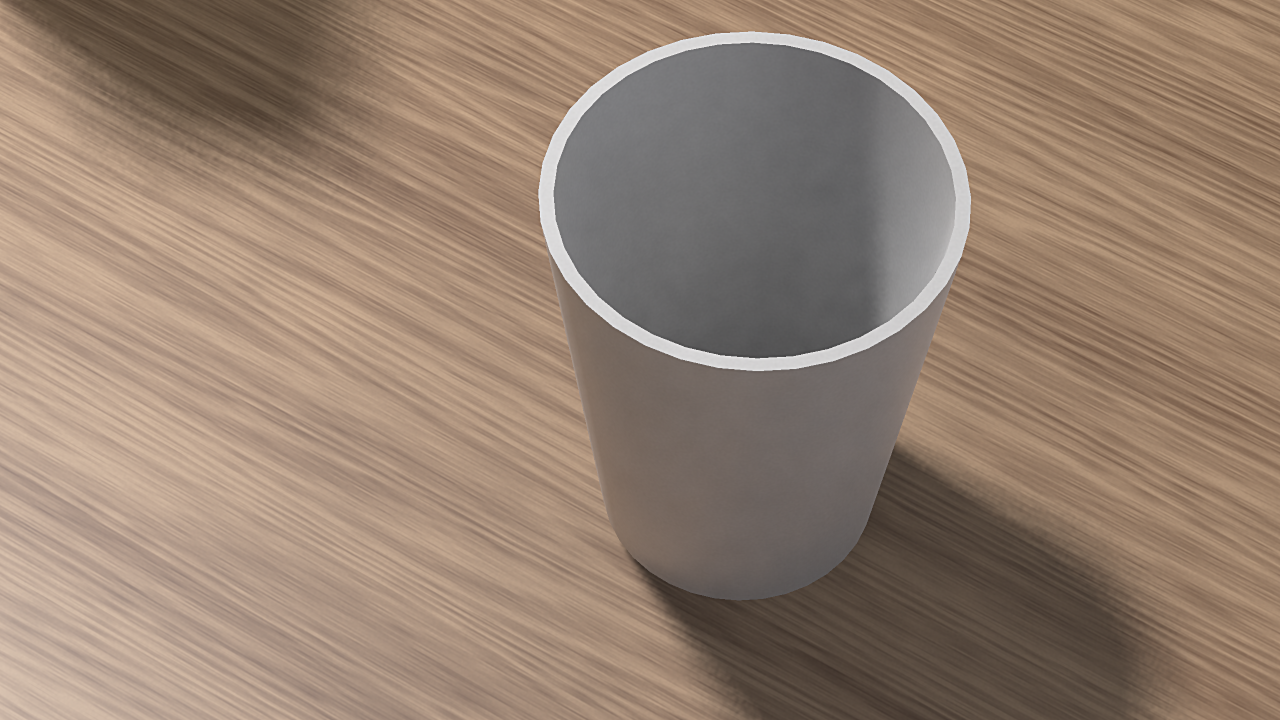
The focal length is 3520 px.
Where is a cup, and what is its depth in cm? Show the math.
Location: (749, 259)
Opposite edges: (545, 242), (919, 374)
Apparent size = sqrt((919 - 545)^2 + (374 - 242)^2) = 397 px
Real size ≈ 8.1 cm
Depth = focal length * real size / apparent size = 3520 * 8.1 / 397 = 71.8 cm
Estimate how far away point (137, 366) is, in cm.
79.9
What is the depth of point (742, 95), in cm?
73.2
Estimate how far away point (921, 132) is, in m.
0.713
